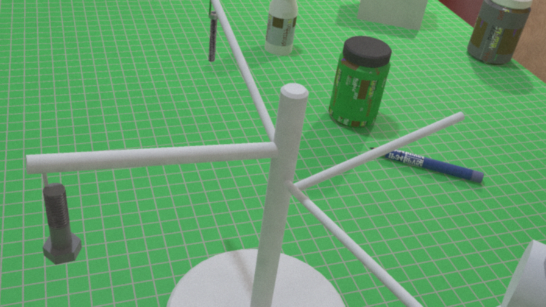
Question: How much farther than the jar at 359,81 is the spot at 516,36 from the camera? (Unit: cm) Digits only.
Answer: 21.2

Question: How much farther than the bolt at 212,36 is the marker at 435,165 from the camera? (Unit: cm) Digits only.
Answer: 19.9

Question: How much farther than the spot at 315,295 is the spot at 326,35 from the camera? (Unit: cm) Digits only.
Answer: 45.5

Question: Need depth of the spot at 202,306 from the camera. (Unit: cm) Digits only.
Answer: 47.8

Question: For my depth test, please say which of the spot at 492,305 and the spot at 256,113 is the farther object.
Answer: spot at 256,113

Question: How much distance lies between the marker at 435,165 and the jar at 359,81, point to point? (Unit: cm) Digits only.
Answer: 13.4

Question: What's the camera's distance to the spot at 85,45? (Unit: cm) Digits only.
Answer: 83.5

